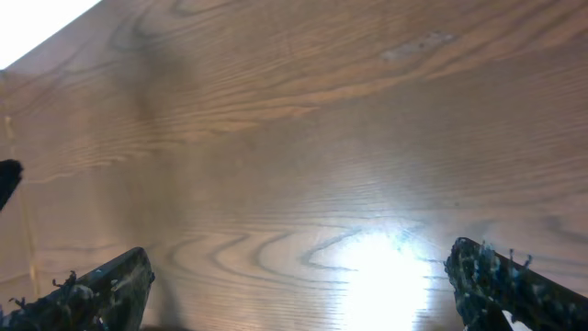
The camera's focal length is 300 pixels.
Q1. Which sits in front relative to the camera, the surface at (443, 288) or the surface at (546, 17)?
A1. The surface at (546, 17).

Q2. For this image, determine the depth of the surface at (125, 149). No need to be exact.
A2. 64cm.

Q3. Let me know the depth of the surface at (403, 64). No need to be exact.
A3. 38cm.

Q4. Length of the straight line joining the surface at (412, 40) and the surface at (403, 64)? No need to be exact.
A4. 3cm.

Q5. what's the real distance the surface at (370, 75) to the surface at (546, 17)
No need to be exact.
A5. 19cm.

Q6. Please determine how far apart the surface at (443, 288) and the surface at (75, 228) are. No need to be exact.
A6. 84cm.

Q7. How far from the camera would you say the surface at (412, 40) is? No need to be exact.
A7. 37cm.

